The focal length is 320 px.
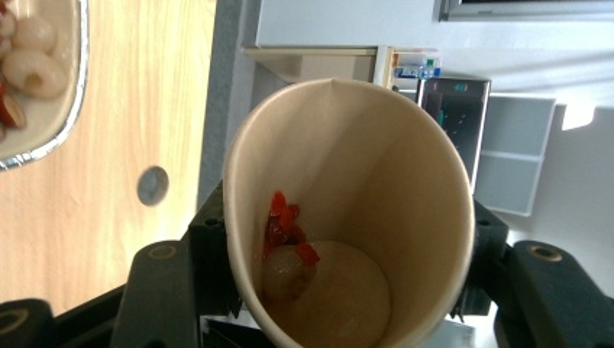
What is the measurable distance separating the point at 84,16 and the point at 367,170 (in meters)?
0.16

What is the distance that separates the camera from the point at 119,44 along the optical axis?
31.2cm

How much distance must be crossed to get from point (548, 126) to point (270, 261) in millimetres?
2121

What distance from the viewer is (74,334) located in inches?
2.40

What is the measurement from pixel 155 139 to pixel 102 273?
0.514ft

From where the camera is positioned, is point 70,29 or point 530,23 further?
point 530,23

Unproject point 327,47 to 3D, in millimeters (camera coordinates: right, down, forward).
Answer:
(100, -573, 1422)

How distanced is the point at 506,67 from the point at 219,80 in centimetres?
127.3

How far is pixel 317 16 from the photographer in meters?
1.43

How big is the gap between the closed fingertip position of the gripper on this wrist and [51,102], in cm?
14.6

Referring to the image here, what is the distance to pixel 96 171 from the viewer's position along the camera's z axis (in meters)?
0.31

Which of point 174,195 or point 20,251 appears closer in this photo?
point 20,251

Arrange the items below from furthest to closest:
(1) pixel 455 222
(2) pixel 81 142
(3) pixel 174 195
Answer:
(3) pixel 174 195 > (2) pixel 81 142 > (1) pixel 455 222

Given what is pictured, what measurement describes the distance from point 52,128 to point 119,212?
0.22 meters

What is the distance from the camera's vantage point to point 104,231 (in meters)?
0.33

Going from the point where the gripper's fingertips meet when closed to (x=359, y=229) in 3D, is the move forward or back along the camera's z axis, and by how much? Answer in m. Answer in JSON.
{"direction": "forward", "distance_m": 0.024}

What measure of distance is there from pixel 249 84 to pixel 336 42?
0.52 metres

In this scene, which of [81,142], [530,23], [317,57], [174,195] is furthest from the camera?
[317,57]

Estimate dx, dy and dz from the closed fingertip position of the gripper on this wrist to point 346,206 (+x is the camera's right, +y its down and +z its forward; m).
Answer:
(0.009, 0.007, 0.023)

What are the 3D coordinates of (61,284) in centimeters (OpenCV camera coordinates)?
(-22.9, 10.4, 29.3)

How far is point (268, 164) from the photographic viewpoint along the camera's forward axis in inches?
3.85

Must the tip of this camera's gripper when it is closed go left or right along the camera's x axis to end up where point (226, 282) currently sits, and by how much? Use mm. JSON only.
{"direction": "left", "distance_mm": 28}

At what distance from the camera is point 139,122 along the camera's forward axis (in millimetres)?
349

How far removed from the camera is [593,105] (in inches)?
68.33

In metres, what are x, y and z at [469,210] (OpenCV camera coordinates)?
(0.038, 0.009, 0.073)

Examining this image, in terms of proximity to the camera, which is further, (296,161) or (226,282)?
(296,161)

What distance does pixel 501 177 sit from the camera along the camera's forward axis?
1820mm
